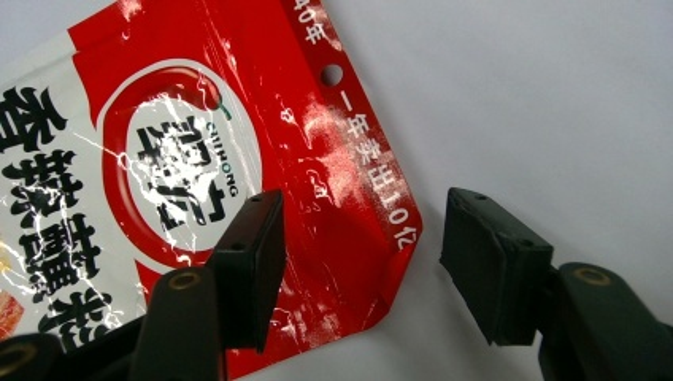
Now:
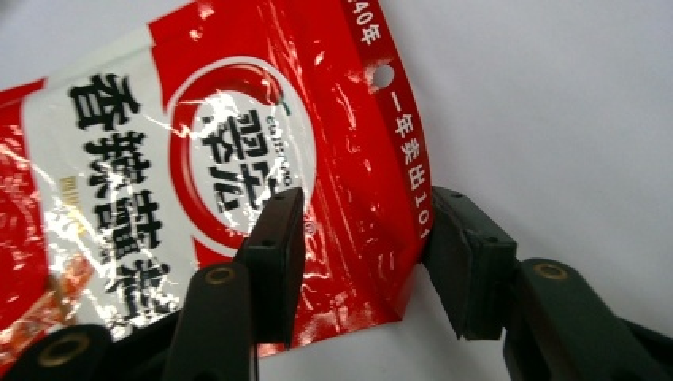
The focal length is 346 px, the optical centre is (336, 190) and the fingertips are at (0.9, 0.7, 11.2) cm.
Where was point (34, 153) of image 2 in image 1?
out of view
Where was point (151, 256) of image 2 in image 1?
[90, 286]
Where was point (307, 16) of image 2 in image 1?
[242, 13]
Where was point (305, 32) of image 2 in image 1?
[242, 31]
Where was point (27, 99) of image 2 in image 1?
out of view
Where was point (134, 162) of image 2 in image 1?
[62, 184]
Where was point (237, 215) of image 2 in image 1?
[183, 232]
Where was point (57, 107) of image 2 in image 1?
out of view
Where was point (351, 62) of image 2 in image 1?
[295, 61]
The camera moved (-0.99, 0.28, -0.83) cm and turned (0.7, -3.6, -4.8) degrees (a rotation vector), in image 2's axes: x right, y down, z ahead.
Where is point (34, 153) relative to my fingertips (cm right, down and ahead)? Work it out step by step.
Same point in image 1: out of view, so can't triangulate
Depth by eye ~ 14.8 cm
Right of the camera = (x - centre x) * depth / focal length = (34 - 336) * 14.8 / 346 = -12.9 cm
Down from the camera = (y - centre y) * depth / focal length = (153 - 190) * 14.8 / 346 = -1.6 cm
Offset = (right, down, depth) - fingertips = (-12.9, -1.6, 14.8) - (0.9, 0.7, 11.2) = (-13.8, -2.3, 3.6) cm
Between the fingers? no
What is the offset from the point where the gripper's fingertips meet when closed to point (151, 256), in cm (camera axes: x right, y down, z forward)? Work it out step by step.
Same point in image 1: (90, 286)
Lens distortion: small
Corrected for the turn = (90, 286) rotated by (-0.7, 3.6, 4.8) degrees = (114, 267)
Parallax in x = 114 - 151 = -37 px
Pixels from centre = 114 - 336 = -222 px
Depth = (focal length * move right - pixels from centre * move ahead) / parallax = (346 * (-0.99) - (-222) * (-0.83)) / (-37) = (-342.54 - 184.26) / (-37) = -526.8 / (-37) = 14.2 cm
Right of the camera = (x - centre x) * depth / focal length = (151 - 336) * 14.2 / 346 = -7.6 cm
Down from the camera = (y - centre y) * depth / focal length = (256 - 190) * 14.2 / 346 = 2.7 cm
Offset = (right, down, depth) - fingertips = (-7.6, 2.7, 14.2) - (0.9, 0.7, 11.2) = (-8.5, 2.0, 3.0) cm
Between the fingers? no
